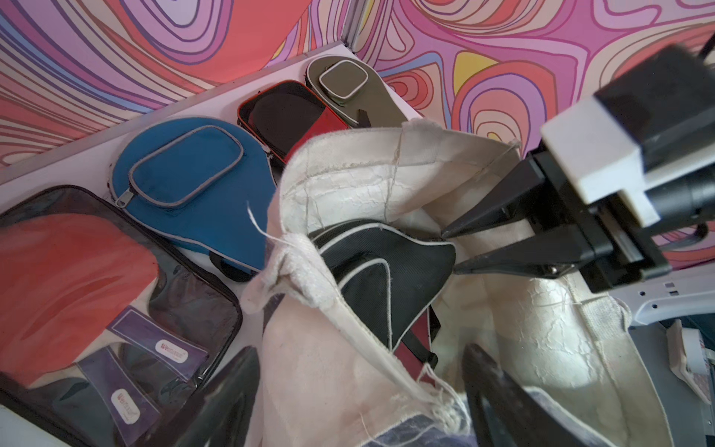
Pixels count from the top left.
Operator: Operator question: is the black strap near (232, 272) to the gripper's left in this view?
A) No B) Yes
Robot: B
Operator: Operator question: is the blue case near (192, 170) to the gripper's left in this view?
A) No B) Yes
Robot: B
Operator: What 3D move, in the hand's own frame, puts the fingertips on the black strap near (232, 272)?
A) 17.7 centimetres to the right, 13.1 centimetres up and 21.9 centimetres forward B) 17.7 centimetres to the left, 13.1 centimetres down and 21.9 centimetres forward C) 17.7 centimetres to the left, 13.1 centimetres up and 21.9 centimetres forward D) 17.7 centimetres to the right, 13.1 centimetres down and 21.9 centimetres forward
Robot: B
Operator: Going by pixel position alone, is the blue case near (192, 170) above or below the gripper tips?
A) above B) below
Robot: A
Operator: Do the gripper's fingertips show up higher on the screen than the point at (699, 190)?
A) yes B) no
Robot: B
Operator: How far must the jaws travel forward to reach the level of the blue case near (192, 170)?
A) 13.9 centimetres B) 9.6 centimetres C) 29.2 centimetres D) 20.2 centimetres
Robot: C
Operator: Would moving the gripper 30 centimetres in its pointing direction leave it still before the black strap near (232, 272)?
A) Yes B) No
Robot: B
